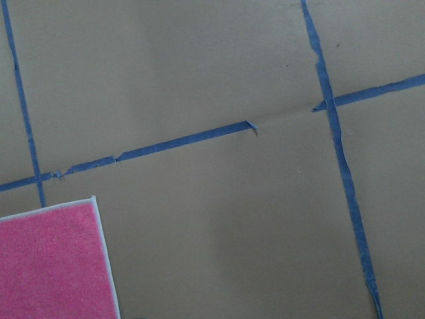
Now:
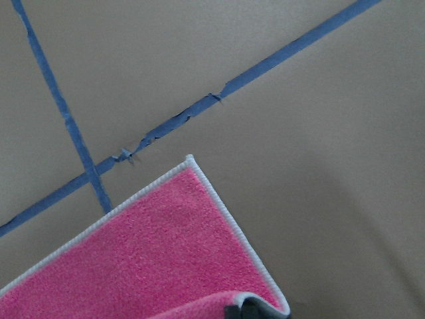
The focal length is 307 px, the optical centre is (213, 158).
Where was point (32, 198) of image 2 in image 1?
[2, 180]
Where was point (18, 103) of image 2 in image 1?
[2, 114]
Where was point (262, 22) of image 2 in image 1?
[154, 121]
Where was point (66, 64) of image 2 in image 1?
[35, 100]
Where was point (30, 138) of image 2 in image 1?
[6, 141]
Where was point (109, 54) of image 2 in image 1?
[62, 104]
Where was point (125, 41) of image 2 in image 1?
[73, 99]
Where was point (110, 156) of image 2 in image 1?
[49, 172]
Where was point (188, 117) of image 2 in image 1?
[96, 165]
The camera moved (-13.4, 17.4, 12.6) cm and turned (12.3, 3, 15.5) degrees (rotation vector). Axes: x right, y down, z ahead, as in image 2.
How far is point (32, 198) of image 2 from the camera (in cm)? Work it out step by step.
Match in image 1: (2, 180)
Lens distortion: small
With the camera's turn undone = (2, 180) rotated by (-12.3, -3, -15.5) degrees = (-12, 315)
Disparity in y = 315 − 198 = 117 px
Pixels from centre = 315 − 158 = 157 px
Depth = (focal length × move down − pixels from centre × move ahead) ÷ disparity = (307 × 17.4 − 157 × 12.6) ÷ 117 = (5341.8 − 1978.2) ÷ 117 = 3363.6 ÷ 117 = 28.7 cm
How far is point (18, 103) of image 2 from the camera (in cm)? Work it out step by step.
Match in image 1: (2, 114)
Lens distortion: small
With the camera's turn undone = (2, 114) rotated by (-12.3, -3, -15.5) degrees = (-21, 242)
Disparity in y = 242 − 103 = 139 px
Pixels from centre = 242 − 158 = 84 px
Depth = (focal length × move down − pixels from centre × move ahead) ÷ disparity = (307 × 17.4 − 84 × 12.6) ÷ 139 = (5341.8 − 1058.4) ÷ 139 = 4283.4 ÷ 139 = 30.8 cm
